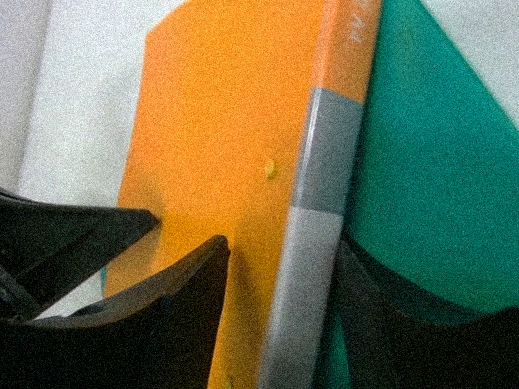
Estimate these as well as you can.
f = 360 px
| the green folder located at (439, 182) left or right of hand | right |
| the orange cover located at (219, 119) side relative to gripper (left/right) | left |
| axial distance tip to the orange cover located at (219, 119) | 0.07m |
